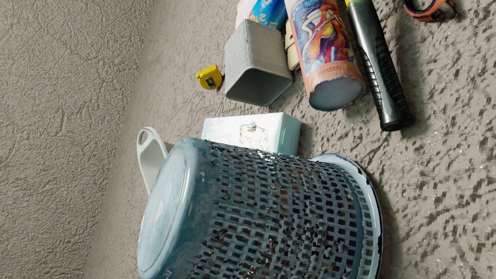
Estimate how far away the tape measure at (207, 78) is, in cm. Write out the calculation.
Opposite edges: (199, 84), (220, 73)
Actual size: about 5.8 cm
Size in pixels = sqrt((220 - 199)^2 + (84 - 73)^2) = 24 px
Focal length: about 360 px
Depth = focal length * actual size / size in pixels = 360 * 5.8 / 24 = 87.0 cm
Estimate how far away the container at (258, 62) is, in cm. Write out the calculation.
Opposite edges: (258, 23), (258, 106)
Actual size: about 14.2 cm
Size in pixels = 106 - 23 = 83 px
Depth = focal length * actual size / size in pixels = 360 * 14.2 / 83 = 61.6 cm
